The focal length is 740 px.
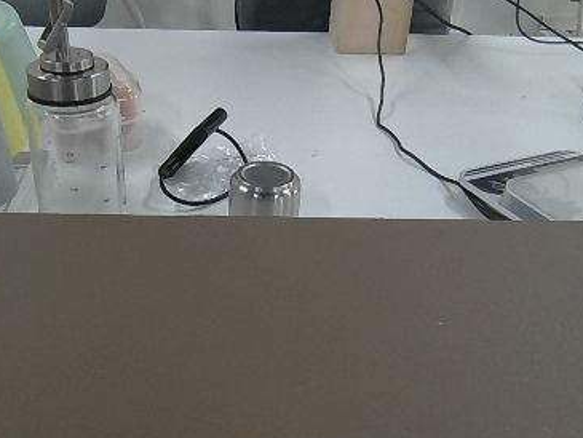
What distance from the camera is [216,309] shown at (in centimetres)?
36.2

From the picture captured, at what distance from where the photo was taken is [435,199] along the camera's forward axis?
2.259ft

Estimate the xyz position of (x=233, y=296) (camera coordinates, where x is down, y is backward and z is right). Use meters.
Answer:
(0.039, -0.372, -0.029)

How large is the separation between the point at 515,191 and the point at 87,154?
35.8 cm

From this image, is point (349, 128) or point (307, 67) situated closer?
point (349, 128)

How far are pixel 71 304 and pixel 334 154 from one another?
441 millimetres

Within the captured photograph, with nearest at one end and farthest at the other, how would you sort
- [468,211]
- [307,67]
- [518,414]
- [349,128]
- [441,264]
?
[518,414] < [441,264] < [468,211] < [349,128] < [307,67]

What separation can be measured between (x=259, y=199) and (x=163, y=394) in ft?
0.930

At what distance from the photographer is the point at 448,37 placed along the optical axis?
3.592ft

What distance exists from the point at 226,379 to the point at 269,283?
0.075 meters

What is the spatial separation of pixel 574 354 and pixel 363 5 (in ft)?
2.359

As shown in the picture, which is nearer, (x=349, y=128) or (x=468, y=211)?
(x=468, y=211)

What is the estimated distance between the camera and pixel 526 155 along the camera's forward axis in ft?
2.563

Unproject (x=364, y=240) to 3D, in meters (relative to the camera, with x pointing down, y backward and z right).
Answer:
(0.012, -0.426, 0.042)

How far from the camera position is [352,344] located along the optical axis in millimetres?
347

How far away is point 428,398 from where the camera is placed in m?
0.320

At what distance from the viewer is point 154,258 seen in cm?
39.6

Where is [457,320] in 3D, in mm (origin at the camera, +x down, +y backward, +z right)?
(50, -368, 81)

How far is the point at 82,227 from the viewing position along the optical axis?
16.41 inches

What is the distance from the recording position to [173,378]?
31.9cm

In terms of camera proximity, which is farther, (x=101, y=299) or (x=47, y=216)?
(x=47, y=216)

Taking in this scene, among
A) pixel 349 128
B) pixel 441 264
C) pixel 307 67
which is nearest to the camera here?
pixel 441 264

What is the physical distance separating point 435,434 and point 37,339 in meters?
0.181
